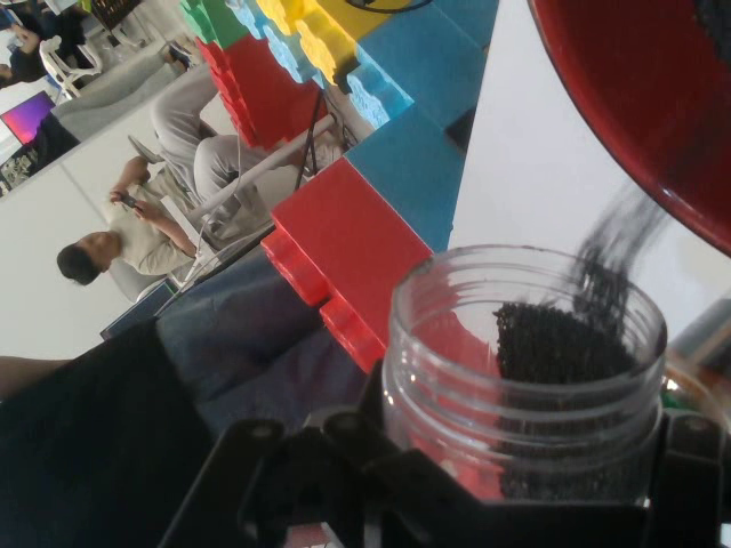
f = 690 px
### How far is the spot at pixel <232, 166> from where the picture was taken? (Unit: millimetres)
Seen from the camera, the spot at pixel <232, 166> lies at a depth of 2563 millimetres.

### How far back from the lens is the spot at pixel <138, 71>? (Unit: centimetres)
Along the camera's viewing axis, the spot at pixel <138, 71> is 425.6 centimetres out.

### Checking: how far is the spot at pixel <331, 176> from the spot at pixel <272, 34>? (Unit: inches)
A string stretched from the spot at pixel <331, 176> to the spot at pixel <272, 34> would measure 18.5 inches.

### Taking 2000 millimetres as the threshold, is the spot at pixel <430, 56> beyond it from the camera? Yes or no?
No.

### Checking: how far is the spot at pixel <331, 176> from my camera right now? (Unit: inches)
From where the picture was taken, the spot at pixel <331, 176> is about 41.6 inches away.

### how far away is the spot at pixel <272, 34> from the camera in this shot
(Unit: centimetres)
The range from the camera to the spot at pixel <272, 34> is 137.1 centimetres.

